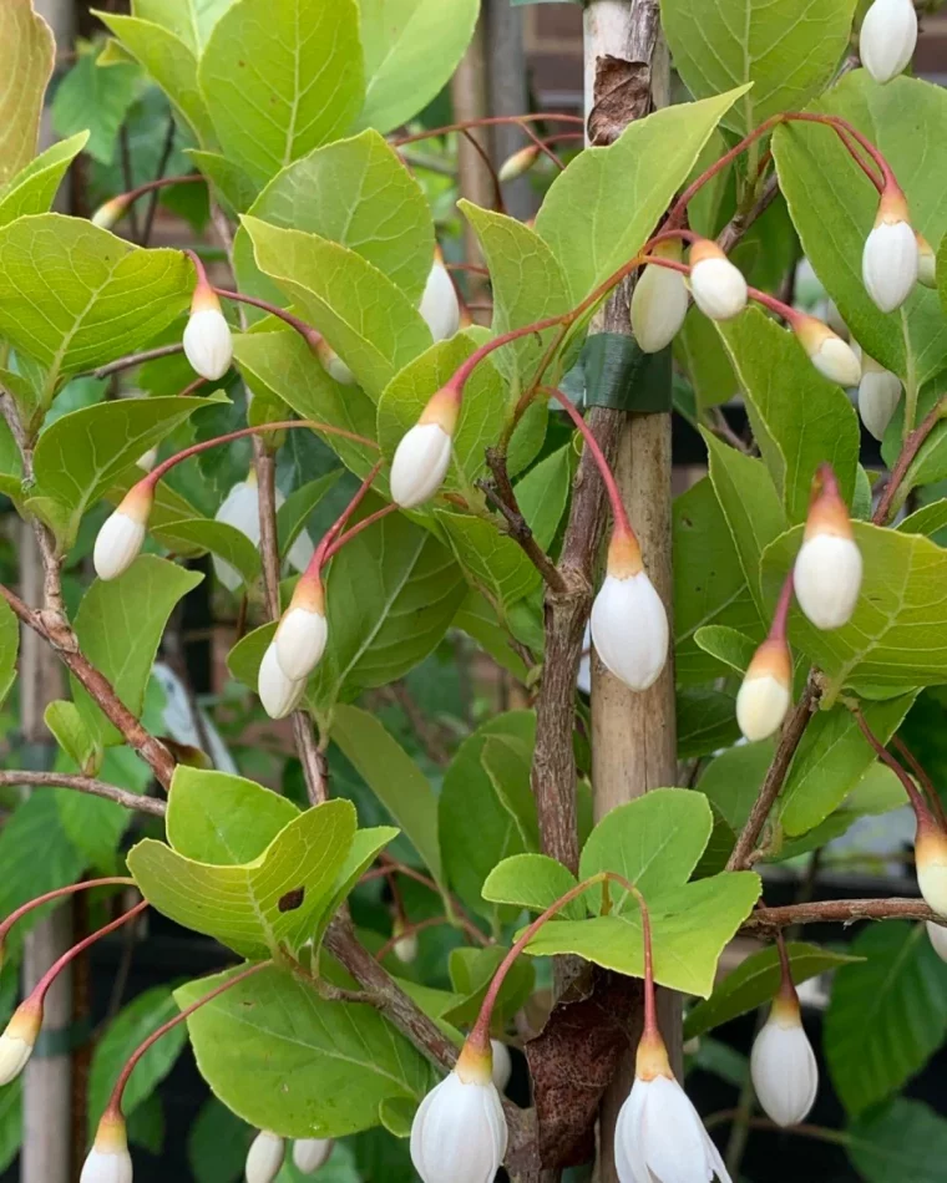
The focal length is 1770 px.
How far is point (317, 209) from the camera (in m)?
0.260
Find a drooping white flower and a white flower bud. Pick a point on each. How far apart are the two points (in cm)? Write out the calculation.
Drooping white flower: pixel (828, 559), depth ≈ 21.1 cm
White flower bud: pixel (629, 619), depth ≈ 23.9 cm
Gap in the image plane ≈ 2.2 cm
Depth gap = 23.9 - 21.1 = 2.8 cm
Total distance = √(gap in the image plane² + depth gap²) = √(2.2² + 2.8²) = 3.6 cm
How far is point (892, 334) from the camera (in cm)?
26.1
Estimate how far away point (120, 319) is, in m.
0.261
